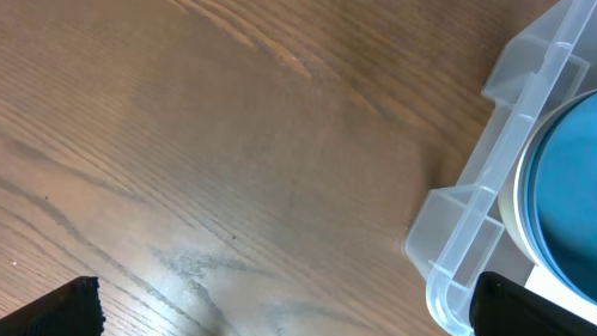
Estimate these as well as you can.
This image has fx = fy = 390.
Taking 0.2 meters as the threshold, is pixel (75,288) beyond it from the camera? (Y/N)
N
How far is pixel (60,256) from where the picture was taken (metres)? Round it. Leave out the unit.
0.37
For this image, determine the depth of pixel (148,102). Answer in metres. Round it. Leave out the unit.
0.37
what depth is pixel (337,213) at
Answer in metres. Round it. Leave out the unit.
0.37
Give me the range from the camera to pixel (509,12). Answer in metres. Round it. Leave out the unit.
0.38
